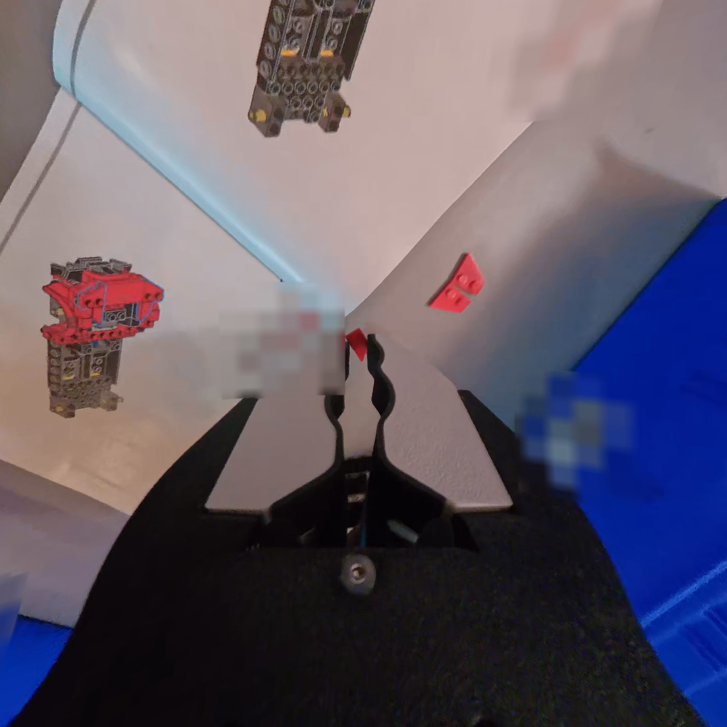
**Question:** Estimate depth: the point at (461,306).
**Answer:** ~158 mm

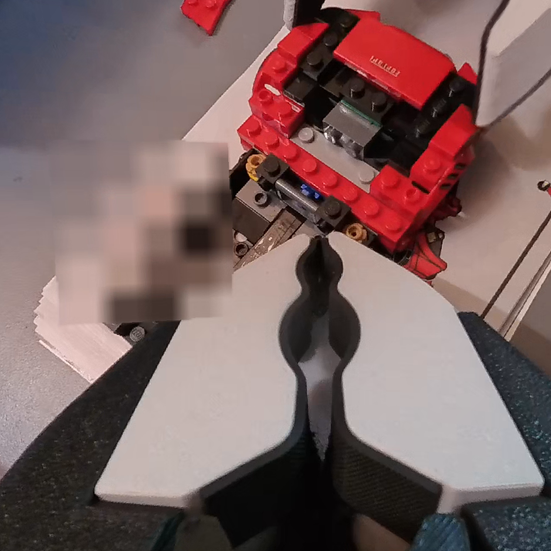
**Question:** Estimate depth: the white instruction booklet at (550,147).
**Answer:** ~150 mm

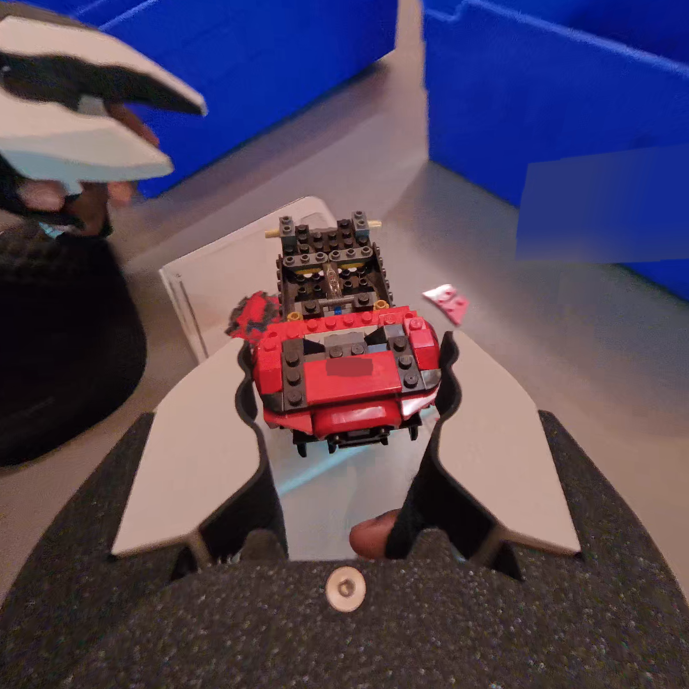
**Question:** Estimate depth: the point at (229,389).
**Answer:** ~96 mm

